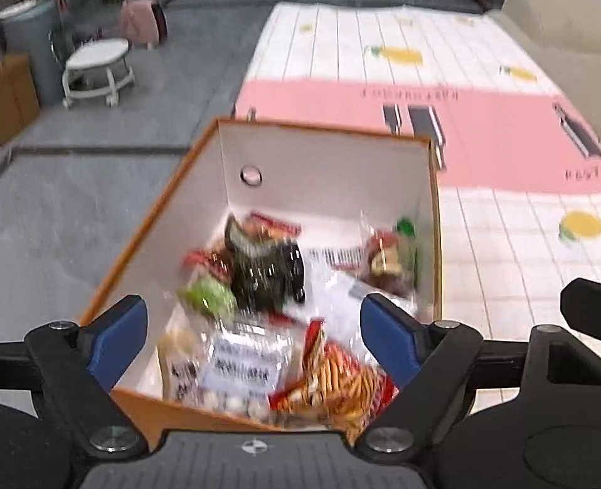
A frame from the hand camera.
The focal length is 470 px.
Input: If you stretched a string from the tiled mat @ (534, 225) straight to the spot at (32, 76), how long would it be?
Output: Best guess: 1.652 metres.
Input: Tell me the distance from the viewpoint to the snack-filled box @ (430, 225).
Output: It's roughly 0.341 metres from the lens.
Input: Estimate the distance that separates the spot at (555, 69) and the snack-filled box @ (430, 225).
Output: roughly 0.718 metres
Input: Of the two, the spot at (32, 76) and the tiled mat @ (534, 225), which is closest to the camera?
Output: It looks like the tiled mat @ (534, 225) is nearer.
